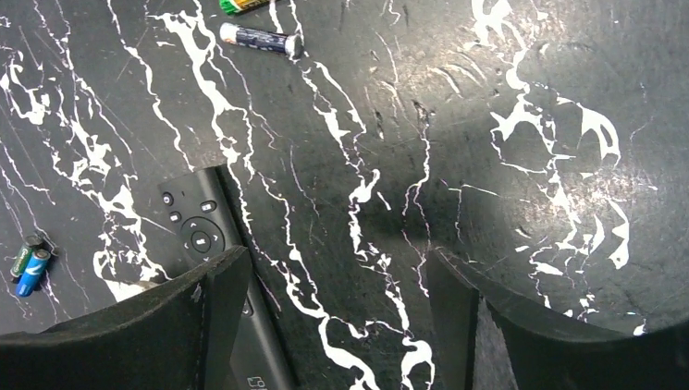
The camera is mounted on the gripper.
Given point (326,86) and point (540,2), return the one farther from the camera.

Point (326,86)

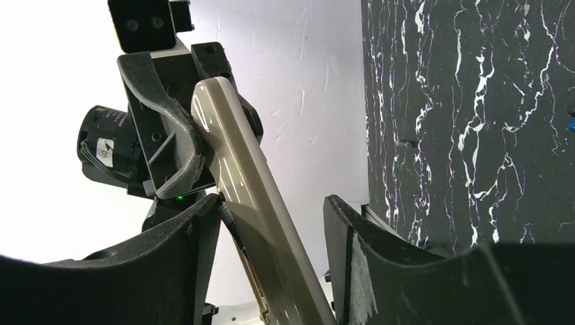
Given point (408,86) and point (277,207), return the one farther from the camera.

Point (408,86)

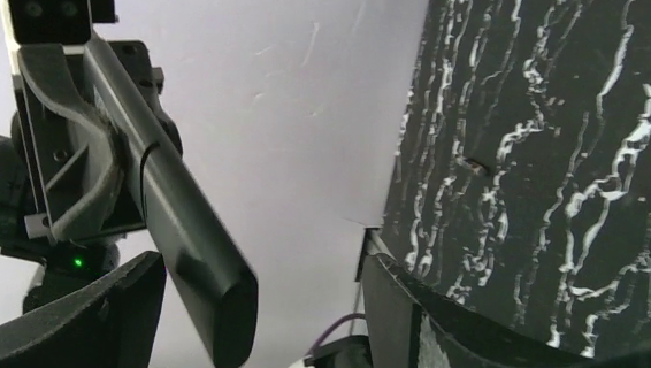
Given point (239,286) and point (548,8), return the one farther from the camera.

Point (548,8)

